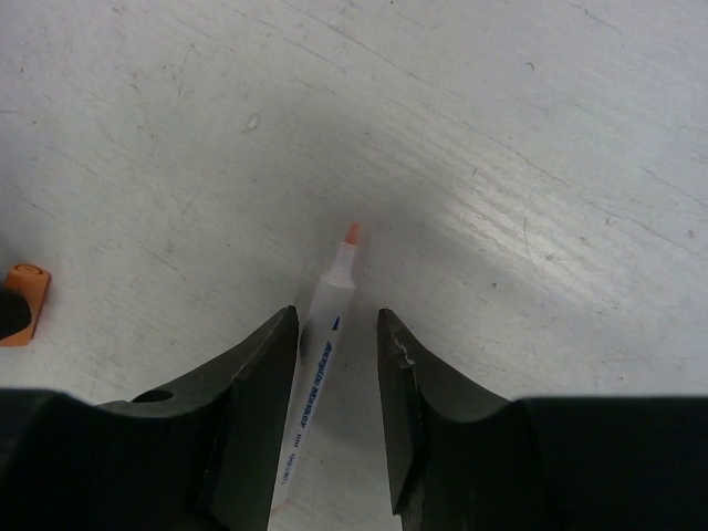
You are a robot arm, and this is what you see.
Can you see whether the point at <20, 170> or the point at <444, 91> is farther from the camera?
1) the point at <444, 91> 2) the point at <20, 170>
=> 2)
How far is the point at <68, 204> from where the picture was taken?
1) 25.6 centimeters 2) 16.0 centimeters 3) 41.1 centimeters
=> 2)
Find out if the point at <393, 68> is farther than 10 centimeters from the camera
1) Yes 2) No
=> 1)
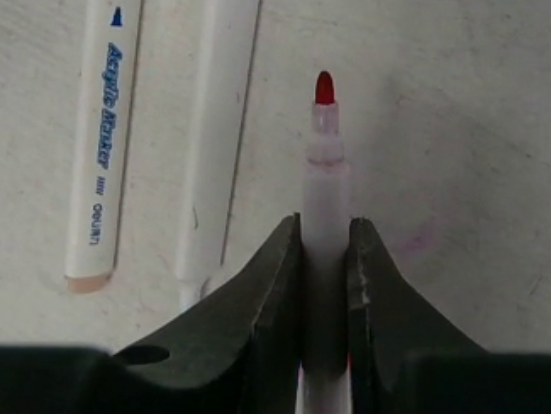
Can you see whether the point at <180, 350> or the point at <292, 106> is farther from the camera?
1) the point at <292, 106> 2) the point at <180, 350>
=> 1)
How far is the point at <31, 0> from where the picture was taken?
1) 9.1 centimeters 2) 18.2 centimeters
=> 2)
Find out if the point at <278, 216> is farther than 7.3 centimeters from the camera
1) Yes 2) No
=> 1)
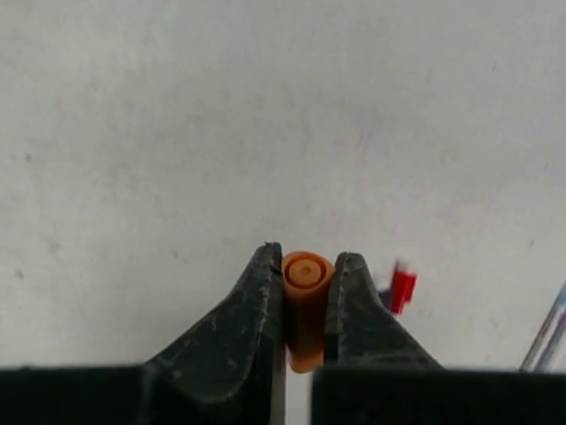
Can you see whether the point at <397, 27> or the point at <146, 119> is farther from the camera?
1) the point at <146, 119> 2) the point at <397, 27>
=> 2)
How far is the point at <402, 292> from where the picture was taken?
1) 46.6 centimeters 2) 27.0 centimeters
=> 1)
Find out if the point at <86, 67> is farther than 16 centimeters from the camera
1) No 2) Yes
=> 2)
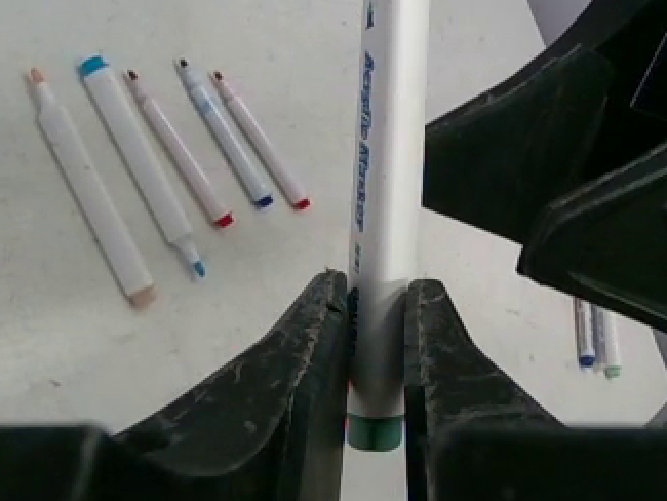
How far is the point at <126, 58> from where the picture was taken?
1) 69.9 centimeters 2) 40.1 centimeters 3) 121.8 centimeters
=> 2)
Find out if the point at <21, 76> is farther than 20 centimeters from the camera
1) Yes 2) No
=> 1)
